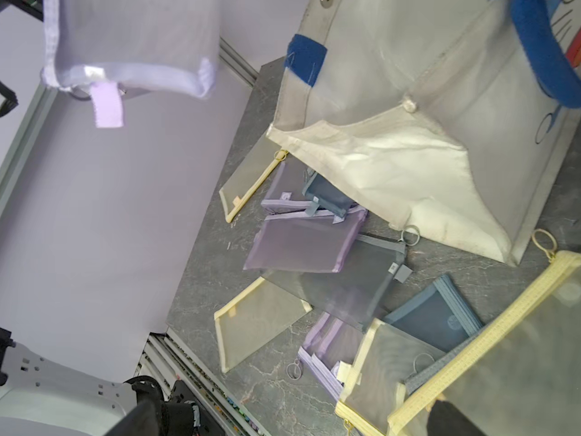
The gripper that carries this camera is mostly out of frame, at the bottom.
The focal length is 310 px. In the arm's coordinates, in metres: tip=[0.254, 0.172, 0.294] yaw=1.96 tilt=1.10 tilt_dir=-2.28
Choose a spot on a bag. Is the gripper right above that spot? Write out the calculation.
Bag: at (417, 111)
Where the gripper would land: (495, 416)
Gap right in the picture ≈ 0.042 m, after correcting for the viewing angle (in raw pixels, the point is left of the landing spot)
Gap up in the picture ≈ 0.141 m
Picture right, in the arm's axes = (cos(yaw), sin(yaw)) = (cos(1.96), sin(1.96)) = (-0.379, 0.925)
Picture up, in the arm's axes = (-sin(yaw), cos(yaw)) = (-0.925, -0.379)
Move = gap right × picture right + gap up × picture up = 0.042 × (-0.379, 0.925) + 0.141 × (-0.925, -0.379) = (-0.146, -0.015) m
Target = tip + move = (0.254, 0.172) + (-0.146, -0.015) = (0.108, 0.157) m
Length of the move = √((-0.146)² + (-0.015)²) = 0.147 m
Lined up (within 0.02 m)? 0.147 ≥ 0.02, so no
